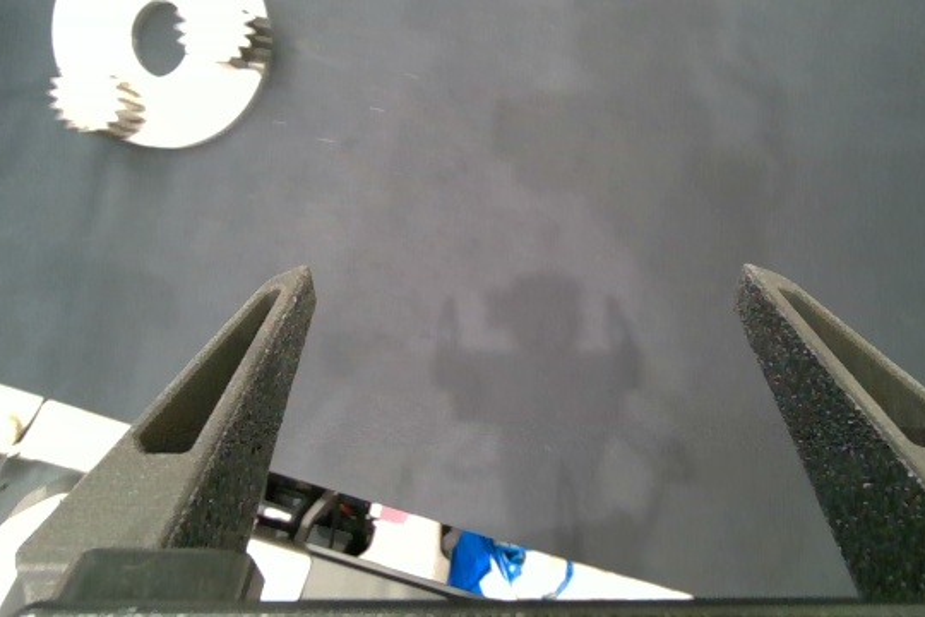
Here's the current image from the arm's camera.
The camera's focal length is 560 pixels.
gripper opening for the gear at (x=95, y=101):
3.5 cm
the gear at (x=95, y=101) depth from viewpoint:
36.0 cm
